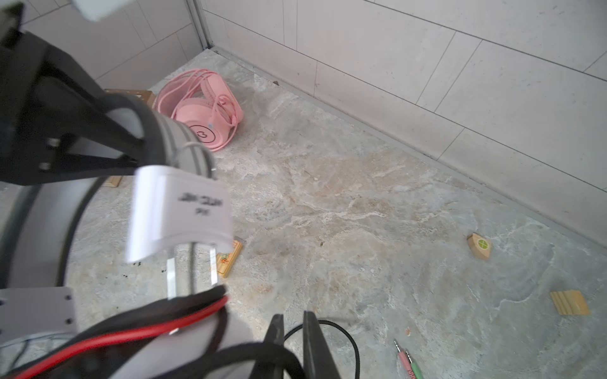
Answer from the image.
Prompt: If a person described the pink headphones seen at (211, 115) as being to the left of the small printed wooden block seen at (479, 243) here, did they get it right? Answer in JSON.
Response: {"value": "yes"}

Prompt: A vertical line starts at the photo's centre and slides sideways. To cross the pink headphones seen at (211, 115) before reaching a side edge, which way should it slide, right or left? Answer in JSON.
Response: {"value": "left"}

